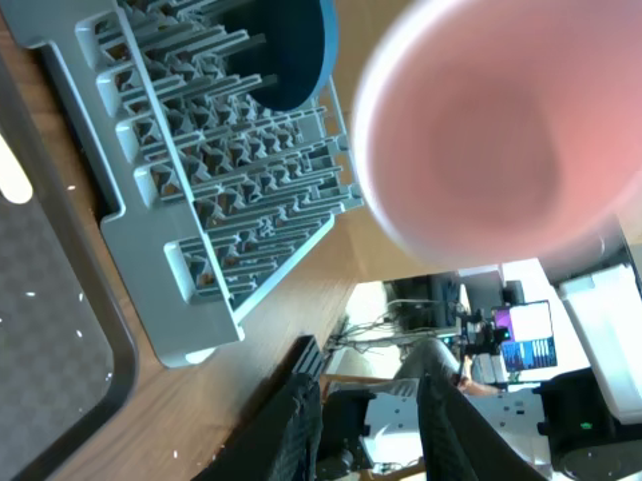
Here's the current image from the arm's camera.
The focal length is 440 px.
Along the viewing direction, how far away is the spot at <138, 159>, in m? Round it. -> Approximately 0.39 m.
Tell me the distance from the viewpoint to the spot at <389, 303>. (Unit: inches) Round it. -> Approximately 140 in.
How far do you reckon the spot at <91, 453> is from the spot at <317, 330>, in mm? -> Approximately 467 mm.
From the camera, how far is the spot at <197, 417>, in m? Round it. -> Approximately 0.49 m.
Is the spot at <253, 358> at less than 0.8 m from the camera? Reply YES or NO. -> YES.
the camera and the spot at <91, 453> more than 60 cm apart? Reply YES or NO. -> NO.
